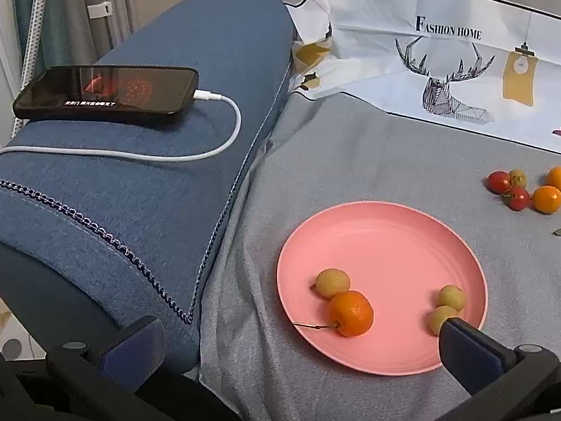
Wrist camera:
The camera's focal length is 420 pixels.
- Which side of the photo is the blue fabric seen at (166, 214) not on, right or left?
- Right
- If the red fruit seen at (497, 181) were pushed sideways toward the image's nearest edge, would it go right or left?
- Right
